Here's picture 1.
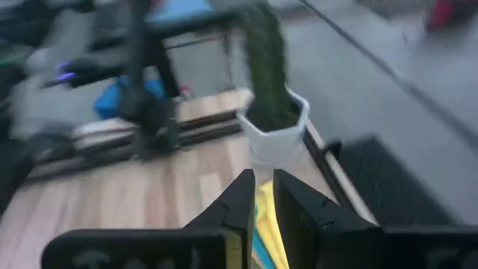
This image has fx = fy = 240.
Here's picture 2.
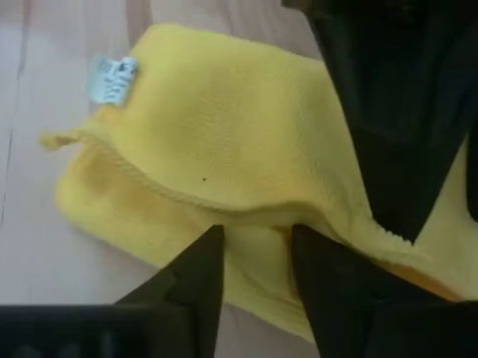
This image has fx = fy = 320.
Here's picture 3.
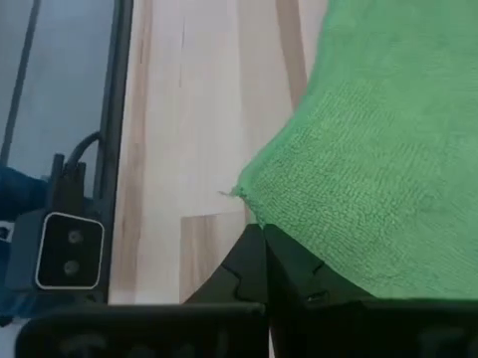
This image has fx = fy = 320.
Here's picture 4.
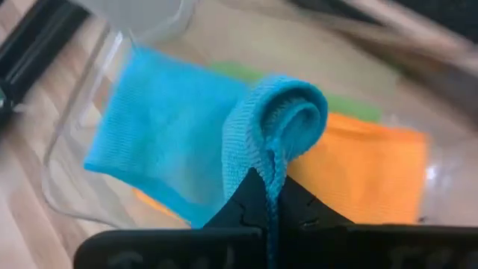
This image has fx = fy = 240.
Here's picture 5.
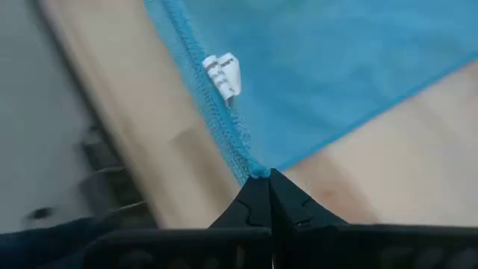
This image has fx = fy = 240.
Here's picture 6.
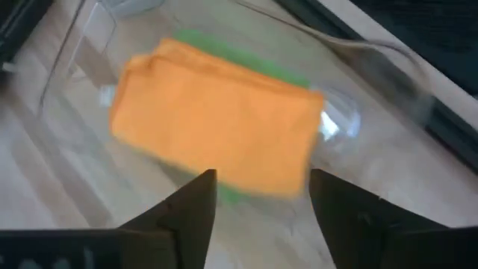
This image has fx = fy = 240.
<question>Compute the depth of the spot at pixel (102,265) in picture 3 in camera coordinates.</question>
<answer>211 millimeters.</answer>
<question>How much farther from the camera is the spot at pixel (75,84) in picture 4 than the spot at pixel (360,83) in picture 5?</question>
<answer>78 millimeters.</answer>
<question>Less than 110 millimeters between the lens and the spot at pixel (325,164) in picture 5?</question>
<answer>Nope.</answer>
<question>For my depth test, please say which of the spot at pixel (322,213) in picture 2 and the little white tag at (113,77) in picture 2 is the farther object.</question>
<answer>The little white tag at (113,77) in picture 2.</answer>
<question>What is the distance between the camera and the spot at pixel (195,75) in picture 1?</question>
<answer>2004 millimeters.</answer>
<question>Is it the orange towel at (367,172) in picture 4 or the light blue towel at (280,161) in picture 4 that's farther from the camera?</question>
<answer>The orange towel.</answer>
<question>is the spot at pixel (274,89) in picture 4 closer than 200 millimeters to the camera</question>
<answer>Yep.</answer>
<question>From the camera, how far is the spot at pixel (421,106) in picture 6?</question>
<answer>209 millimeters.</answer>
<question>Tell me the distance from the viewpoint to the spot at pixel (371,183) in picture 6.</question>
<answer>226 millimeters.</answer>
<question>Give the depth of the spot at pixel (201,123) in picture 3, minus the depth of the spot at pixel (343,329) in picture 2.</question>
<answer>151 millimeters.</answer>
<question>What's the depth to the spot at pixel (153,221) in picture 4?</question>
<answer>241 millimeters.</answer>
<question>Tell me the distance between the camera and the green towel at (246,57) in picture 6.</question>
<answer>266 millimeters.</answer>
